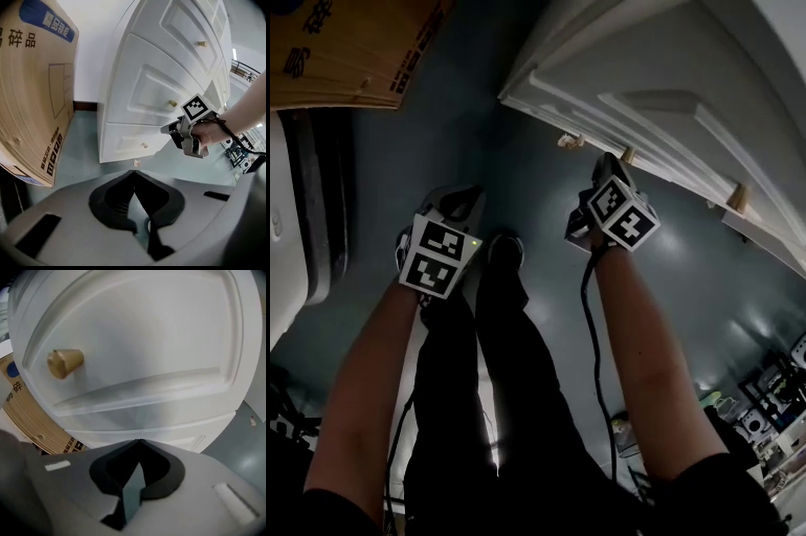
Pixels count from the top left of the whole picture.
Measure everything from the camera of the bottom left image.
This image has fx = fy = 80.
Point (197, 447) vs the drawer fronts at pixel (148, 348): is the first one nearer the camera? No.
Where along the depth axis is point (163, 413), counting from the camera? About 8 cm.
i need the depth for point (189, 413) About 7 cm.
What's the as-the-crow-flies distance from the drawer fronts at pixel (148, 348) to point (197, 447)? About 24 cm.
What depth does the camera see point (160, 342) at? About 4 cm.
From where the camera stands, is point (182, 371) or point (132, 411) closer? Point (182, 371).
